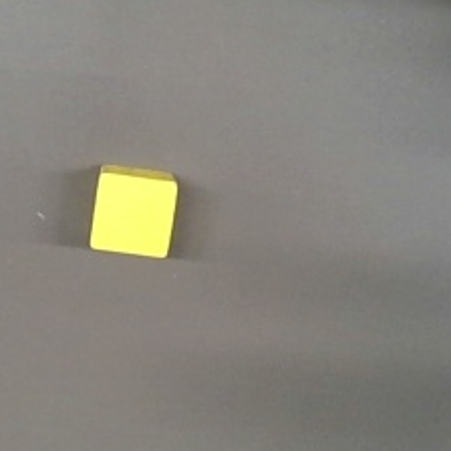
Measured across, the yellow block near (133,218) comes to 5.0 centimetres.
